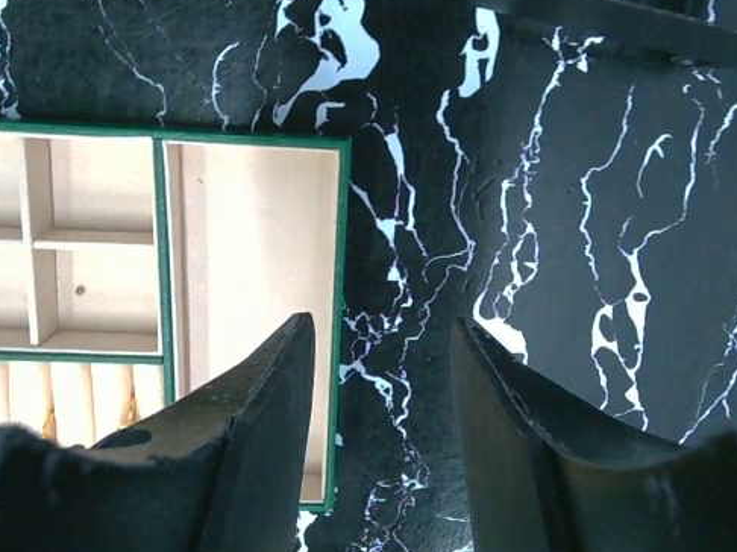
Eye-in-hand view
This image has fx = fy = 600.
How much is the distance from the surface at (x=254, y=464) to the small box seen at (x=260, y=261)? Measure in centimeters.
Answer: about 16.4 cm
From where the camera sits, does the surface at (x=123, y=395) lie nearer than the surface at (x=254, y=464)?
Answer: no
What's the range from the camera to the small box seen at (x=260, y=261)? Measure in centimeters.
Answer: about 24.2 cm
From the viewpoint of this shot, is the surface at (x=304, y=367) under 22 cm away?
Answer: yes
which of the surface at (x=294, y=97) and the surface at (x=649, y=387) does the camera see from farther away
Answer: the surface at (x=649, y=387)
